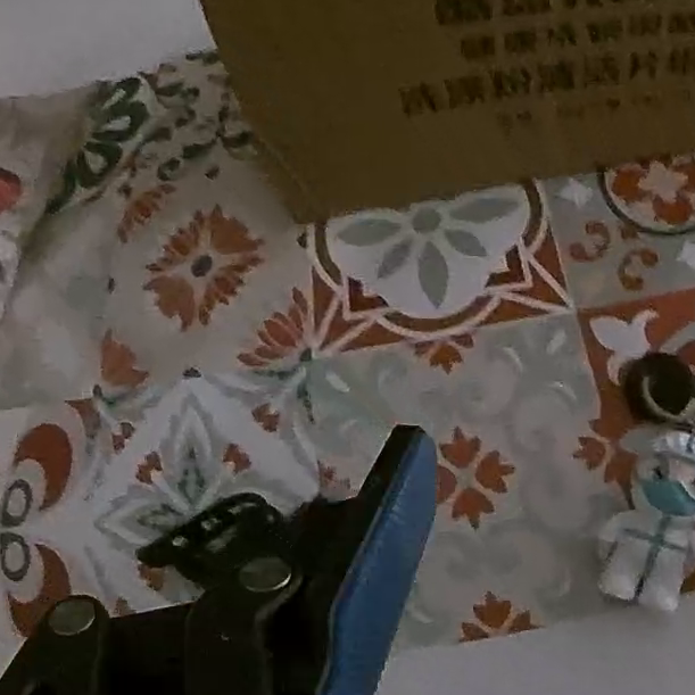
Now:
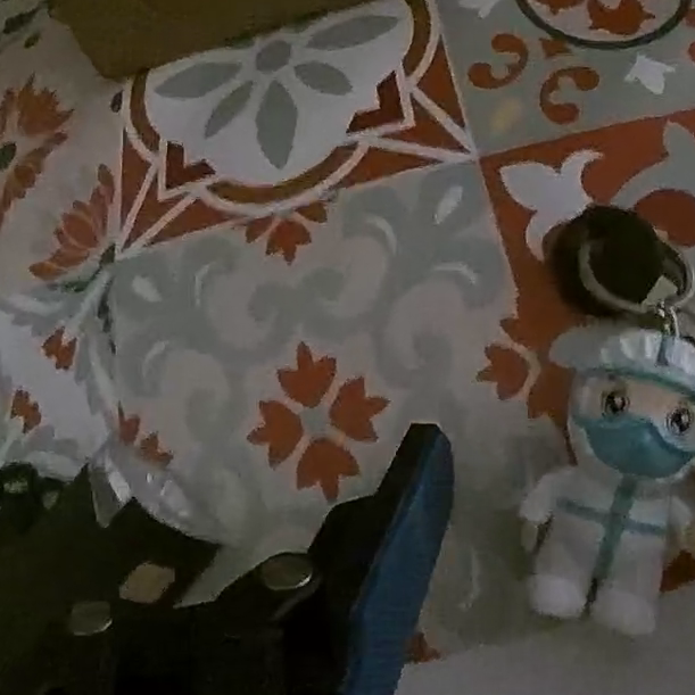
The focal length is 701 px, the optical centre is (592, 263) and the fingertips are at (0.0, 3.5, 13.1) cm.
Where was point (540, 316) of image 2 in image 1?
[614, 419]
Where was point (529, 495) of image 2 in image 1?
[604, 527]
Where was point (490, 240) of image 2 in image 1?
[583, 369]
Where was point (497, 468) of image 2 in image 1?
[584, 512]
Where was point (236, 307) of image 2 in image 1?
[409, 400]
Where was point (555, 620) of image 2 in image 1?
[618, 601]
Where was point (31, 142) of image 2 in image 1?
[226, 258]
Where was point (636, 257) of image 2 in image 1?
[677, 385]
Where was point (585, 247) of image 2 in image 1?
[645, 378]
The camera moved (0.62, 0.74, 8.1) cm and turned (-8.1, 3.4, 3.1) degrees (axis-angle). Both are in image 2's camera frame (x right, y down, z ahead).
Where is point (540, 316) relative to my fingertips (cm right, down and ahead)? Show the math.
Same point in image 1: (614, 419)
Lens distortion: small
Without the rotation = (614, 419) rotated by (8.1, -3.4, -3.1) degrees = (578, 317)
Shift in x = 578 - 540 = 38 px
Pixels from centre = 578 - 592 = -14 px
Depth = (focal length * move right - pixels from centre * move ahead) / shift = (701 * 0.62 - (-14) * 8.1) / 38 = (434.62 - (-113.4)) / 38 = 548.02 / 38 = 14.4 cm
Right of the camera = (x - centre x) * depth / focal length = (540 - 592) * 14.4 / 701 = -1.1 cm
Down from the camera = (y - centre y) * depth / focal length = (316 - 263) * 14.4 / 701 = 1.1 cm
From the fingertips = (right, down, depth) - fingertips = (-1.1, 1.1, 14.4) - (0.0, 3.5, 13.1) = (-1.1, -2.4, 1.3) cm
Would the fingertips close on that exact spot? no
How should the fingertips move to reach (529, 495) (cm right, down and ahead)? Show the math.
Same point in image 1: (604, 527)
Lens distortion: too large to triangulate
Depth ~ 11.3 cm
Right of the camera ~ -1.1 cm
Down from the camera ~ 3.9 cm
From the fingertips = (right, down, depth) - fingertips = (-1.1, 3.9, 11.3) - (0.0, 3.5, 13.1) = (-1.1, 0.4, -1.8) cm
Would the fingertips close on that exact spot? yes
